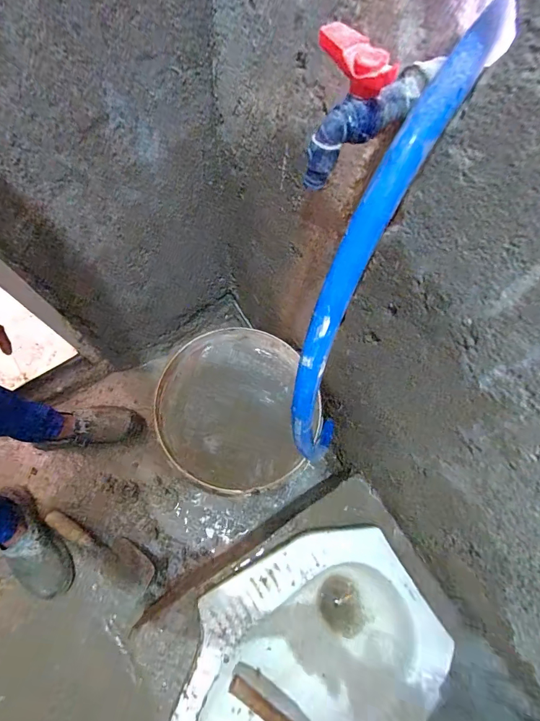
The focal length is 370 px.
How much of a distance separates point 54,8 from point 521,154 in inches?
16.98

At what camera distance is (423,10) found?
23.3cm

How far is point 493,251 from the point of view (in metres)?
0.263

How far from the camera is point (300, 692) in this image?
0.680m

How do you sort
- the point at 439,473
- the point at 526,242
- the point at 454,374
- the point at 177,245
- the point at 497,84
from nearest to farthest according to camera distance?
the point at 497,84 < the point at 526,242 < the point at 454,374 < the point at 439,473 < the point at 177,245

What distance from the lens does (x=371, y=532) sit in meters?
0.727

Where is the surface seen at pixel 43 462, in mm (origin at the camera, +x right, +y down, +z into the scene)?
(-601, 269, 952)

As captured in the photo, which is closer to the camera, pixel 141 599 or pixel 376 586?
pixel 376 586

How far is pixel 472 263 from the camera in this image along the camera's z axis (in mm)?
283

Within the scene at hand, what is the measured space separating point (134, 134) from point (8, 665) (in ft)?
3.666

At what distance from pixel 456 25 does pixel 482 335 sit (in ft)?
0.711

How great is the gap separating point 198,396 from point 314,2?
1.933 feet

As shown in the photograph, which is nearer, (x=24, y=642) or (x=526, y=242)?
(x=526, y=242)

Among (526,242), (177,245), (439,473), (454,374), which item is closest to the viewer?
(526,242)

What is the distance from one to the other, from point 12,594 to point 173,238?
91.8 centimetres

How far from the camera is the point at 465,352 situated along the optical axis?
0.339 metres

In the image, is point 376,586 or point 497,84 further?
point 376,586

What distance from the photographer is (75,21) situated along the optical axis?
1.186 ft

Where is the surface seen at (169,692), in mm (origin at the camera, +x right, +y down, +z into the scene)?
(-176, 580, 635)

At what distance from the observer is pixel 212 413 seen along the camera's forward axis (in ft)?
2.385

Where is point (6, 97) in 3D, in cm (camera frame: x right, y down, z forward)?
(-27.8, -27.6, 38.0)

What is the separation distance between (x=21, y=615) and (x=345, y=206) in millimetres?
1110

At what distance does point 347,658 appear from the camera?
2.371ft
